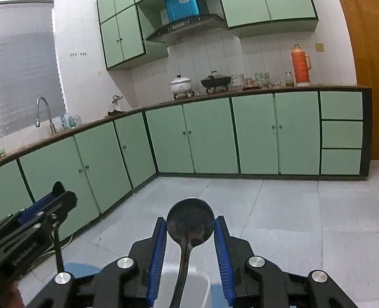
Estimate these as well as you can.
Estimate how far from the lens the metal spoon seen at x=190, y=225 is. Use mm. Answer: It's roughly 118 mm from the lens.
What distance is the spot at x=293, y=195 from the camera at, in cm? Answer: 143 cm, roughly.
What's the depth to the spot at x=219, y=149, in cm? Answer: About 190 cm from the camera.
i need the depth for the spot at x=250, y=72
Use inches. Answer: Approximately 80 in.
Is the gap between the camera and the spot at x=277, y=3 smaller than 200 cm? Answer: yes
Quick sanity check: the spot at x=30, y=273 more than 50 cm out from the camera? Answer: yes
